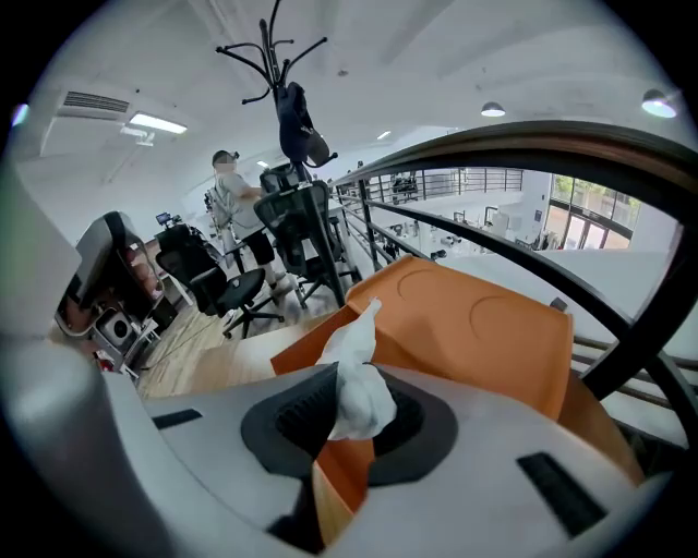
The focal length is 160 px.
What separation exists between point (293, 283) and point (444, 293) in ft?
5.847

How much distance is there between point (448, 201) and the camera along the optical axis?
4.074 meters

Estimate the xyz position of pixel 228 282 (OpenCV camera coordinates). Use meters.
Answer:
(-1.187, -0.025, 1.406)

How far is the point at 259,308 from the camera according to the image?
1.525 meters

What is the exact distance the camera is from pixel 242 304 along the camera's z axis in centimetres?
112.7

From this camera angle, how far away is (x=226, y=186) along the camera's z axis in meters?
1.175

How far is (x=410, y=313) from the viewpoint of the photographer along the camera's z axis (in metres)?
0.172

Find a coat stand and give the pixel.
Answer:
(286,98)

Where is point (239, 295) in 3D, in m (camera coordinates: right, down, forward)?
(-0.848, 0.080, 1.131)

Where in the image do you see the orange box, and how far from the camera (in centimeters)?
[480, 326], 13.4 centimeters

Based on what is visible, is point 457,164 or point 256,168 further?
point 256,168

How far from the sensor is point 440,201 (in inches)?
161.24

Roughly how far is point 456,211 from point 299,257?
16.255ft

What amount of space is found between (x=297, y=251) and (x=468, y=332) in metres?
1.218

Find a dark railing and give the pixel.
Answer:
(514, 148)

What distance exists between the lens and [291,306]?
1676 millimetres

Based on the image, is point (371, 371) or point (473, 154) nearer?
point (371, 371)

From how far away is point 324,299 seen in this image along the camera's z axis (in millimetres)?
1673

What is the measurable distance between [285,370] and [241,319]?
154.9 centimetres

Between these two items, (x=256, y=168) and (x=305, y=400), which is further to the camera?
(x=256, y=168)
